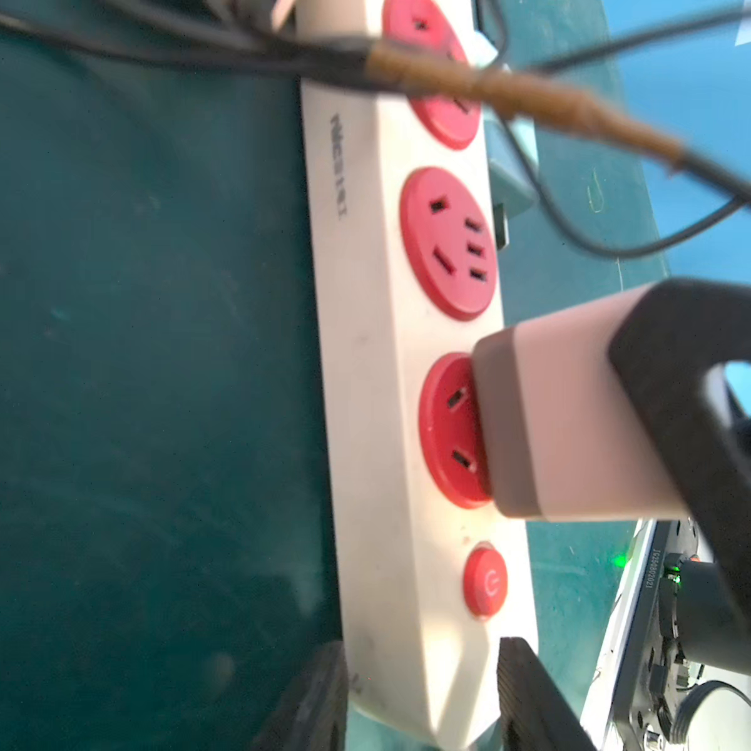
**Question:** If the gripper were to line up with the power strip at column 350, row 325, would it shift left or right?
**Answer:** Left

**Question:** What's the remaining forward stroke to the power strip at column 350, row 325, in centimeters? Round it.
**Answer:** Approximately 4 cm

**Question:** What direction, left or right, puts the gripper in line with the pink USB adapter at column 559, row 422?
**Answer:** Right

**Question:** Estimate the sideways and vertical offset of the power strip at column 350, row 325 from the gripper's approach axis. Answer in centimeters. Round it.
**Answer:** Left by 2 cm, up by 6 cm

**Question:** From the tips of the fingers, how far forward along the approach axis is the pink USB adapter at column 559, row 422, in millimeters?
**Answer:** Approximately 15 mm

